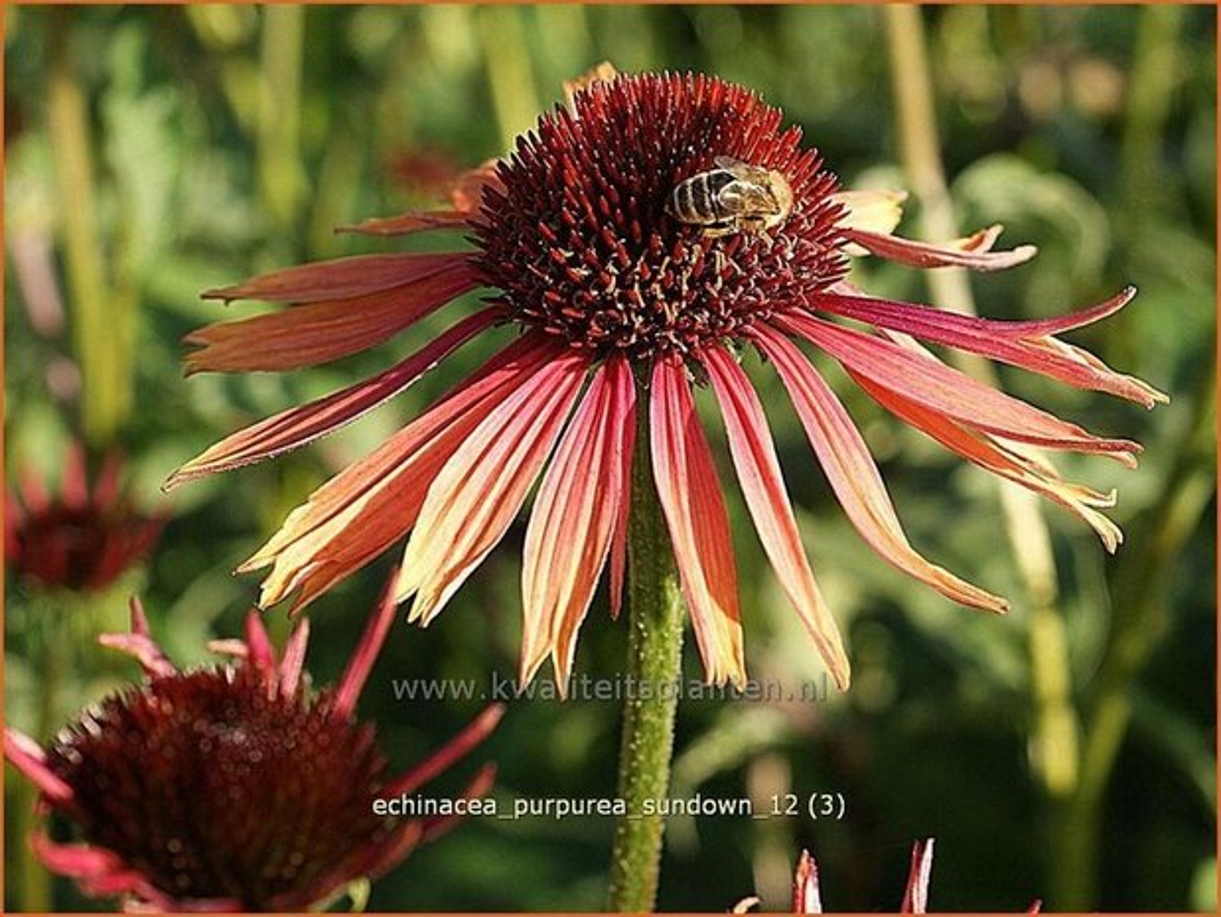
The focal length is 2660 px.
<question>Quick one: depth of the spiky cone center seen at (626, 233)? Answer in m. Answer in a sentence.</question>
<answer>The distance from the camera to the spiky cone center seen at (626, 233) is 0.266m.</answer>
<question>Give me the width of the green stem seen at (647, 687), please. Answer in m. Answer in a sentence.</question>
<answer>Edge to edge, the green stem seen at (647, 687) spans 0.004m.</answer>
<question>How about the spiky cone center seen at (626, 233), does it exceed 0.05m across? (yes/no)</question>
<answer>no</answer>
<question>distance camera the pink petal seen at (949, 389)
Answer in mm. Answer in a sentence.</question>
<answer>Along the camera's viewing axis, the pink petal seen at (949, 389) is 263mm out.</answer>
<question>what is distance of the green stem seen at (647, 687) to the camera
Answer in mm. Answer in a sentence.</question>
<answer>Looking through the camera, the green stem seen at (647, 687) is about 251mm away.</answer>
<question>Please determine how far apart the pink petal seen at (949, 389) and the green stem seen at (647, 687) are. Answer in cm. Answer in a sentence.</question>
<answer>The segment joining the pink petal seen at (949, 389) and the green stem seen at (647, 687) has a length of 4.3cm.</answer>
